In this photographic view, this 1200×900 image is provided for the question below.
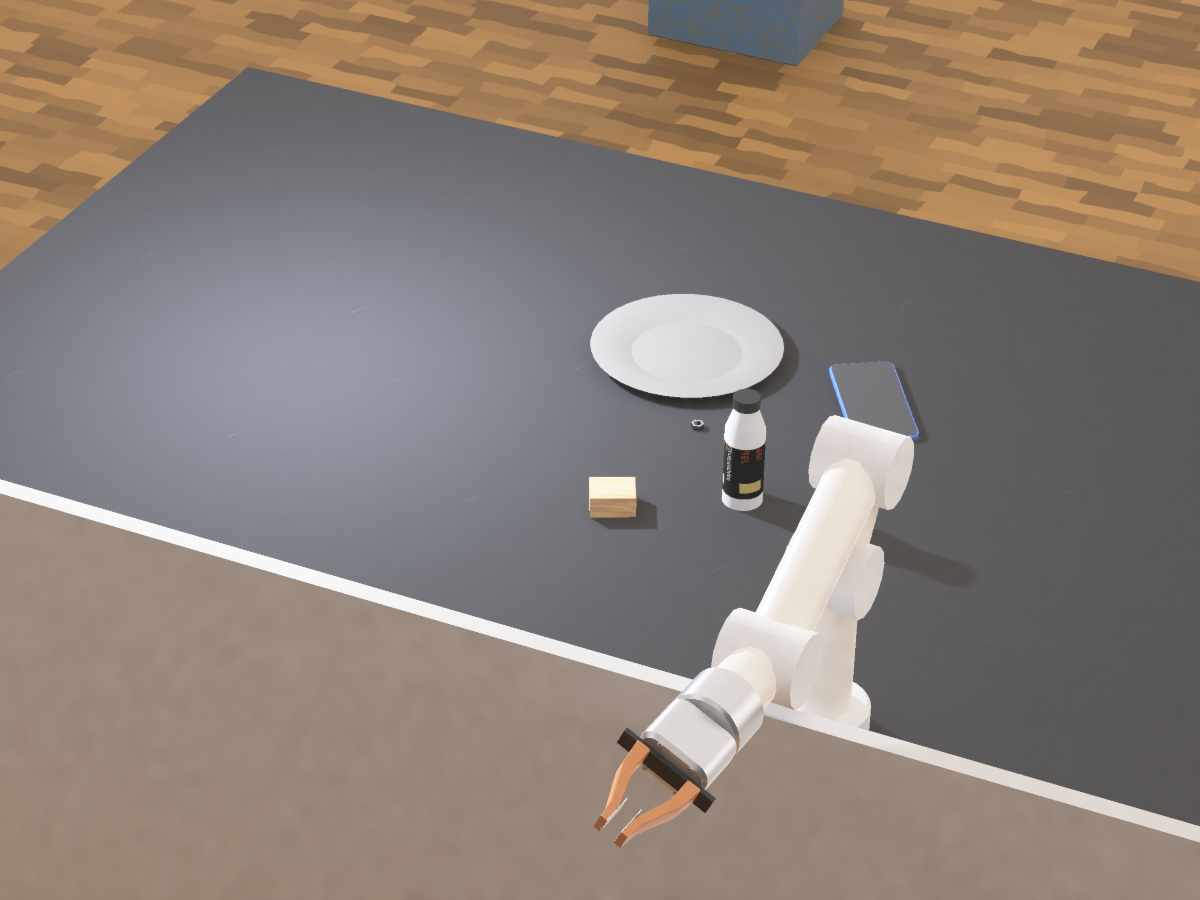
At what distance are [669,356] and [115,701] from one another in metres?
0.82

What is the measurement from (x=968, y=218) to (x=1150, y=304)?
1.99 metres

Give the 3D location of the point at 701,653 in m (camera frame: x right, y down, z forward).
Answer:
(0.104, 0.208, 3.002)

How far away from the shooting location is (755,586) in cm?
309.7

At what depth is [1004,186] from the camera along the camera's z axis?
18.528 feet

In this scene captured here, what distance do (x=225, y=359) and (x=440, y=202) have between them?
44.5 cm

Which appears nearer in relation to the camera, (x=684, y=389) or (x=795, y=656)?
(x=795, y=656)

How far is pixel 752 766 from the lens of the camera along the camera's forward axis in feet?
8.81

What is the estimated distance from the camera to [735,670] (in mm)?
2579

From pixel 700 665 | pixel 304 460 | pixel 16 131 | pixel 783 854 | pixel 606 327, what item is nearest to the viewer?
pixel 783 854

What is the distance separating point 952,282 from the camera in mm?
3613

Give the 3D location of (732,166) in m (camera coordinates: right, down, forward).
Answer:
(0.257, -0.551, 5.702)

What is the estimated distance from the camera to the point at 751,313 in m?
3.52

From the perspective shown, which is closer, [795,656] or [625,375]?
[795,656]

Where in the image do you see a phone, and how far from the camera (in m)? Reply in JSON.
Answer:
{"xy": [873, 396], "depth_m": 3.386}

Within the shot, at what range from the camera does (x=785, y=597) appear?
8.691 feet

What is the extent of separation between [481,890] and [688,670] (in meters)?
0.30

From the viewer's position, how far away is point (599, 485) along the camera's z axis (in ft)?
10.50

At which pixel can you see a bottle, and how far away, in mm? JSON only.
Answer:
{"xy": [744, 453], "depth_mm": 3167}
